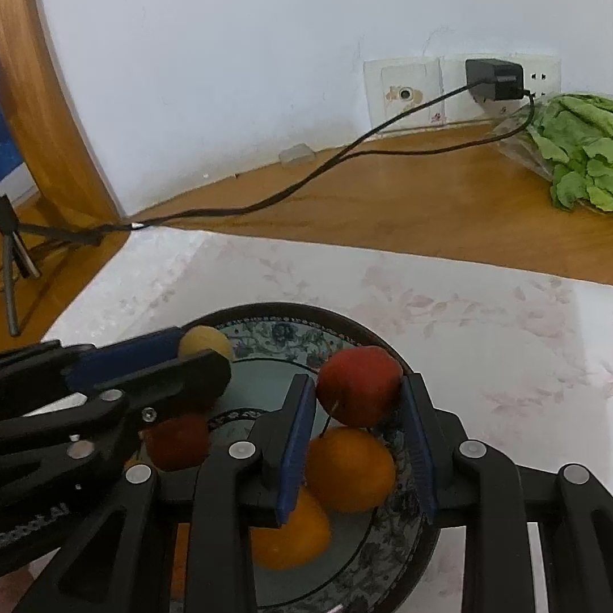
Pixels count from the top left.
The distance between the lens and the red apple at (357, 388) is four inches.
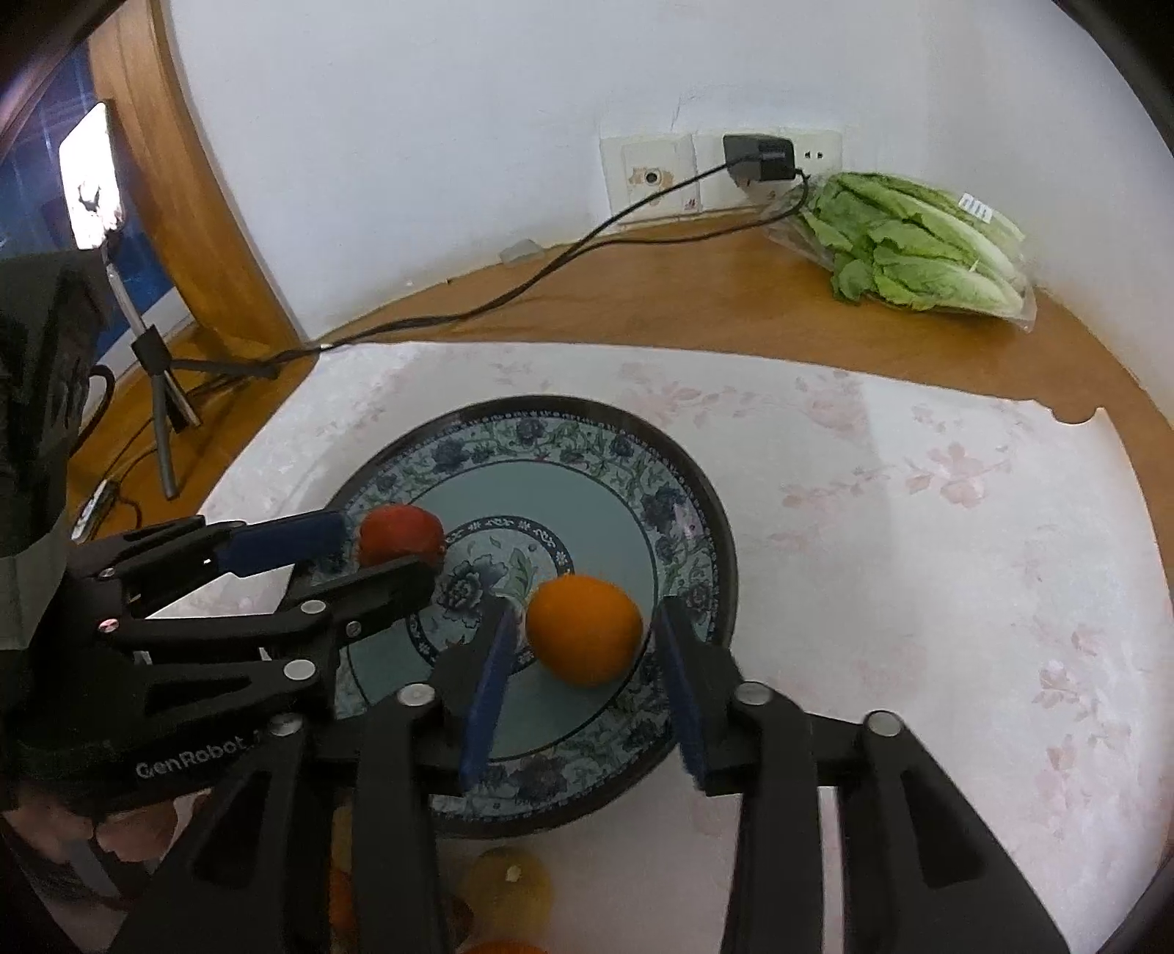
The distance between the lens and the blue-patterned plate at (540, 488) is seven inches.
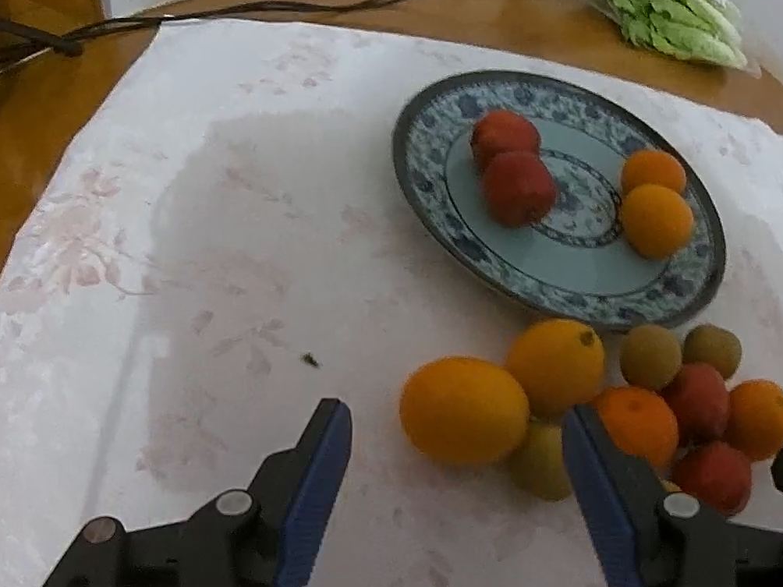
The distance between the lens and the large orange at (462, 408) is five inches.
